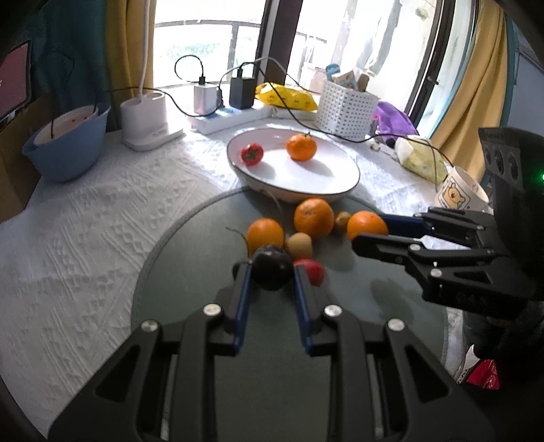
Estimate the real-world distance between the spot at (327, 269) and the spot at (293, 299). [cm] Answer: 4.5 centimeters
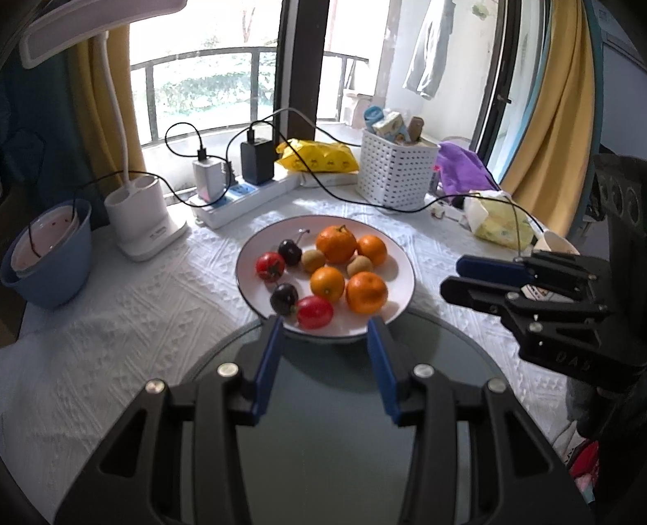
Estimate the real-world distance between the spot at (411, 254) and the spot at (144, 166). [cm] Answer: 40.5 centimeters
